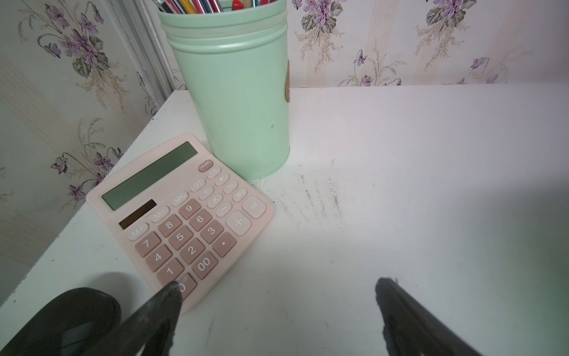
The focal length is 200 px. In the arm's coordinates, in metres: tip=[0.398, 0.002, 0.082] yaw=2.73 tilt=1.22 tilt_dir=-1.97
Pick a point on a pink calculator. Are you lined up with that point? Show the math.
Pink calculator: pixel (184, 215)
Where the gripper would land if lowered straight down: (284, 319)
Error right in the picture ≈ -0.092 m
Error up in the picture ≈ 0.074 m
Picture right, in the arm's axes = (cos(yaw), sin(yaw)) = (cos(2.73), sin(2.73)) = (-0.916, 0.400)
Picture up, in the arm's axes = (-sin(yaw), cos(yaw)) = (-0.400, -0.916)
Move = error right × picture right + error up × picture up = -0.092 × (-0.916, 0.400) + 0.074 × (-0.400, -0.916) = (0.055, -0.105) m
Goal = tip + move = (0.398, 0.002) + (0.055, -0.105) = (0.453, -0.103) m
Length of the move = √(0.055² + (-0.105)²) = 0.119 m
Lined up (within 0.02 m)? 0.119 ≥ 0.02, so no
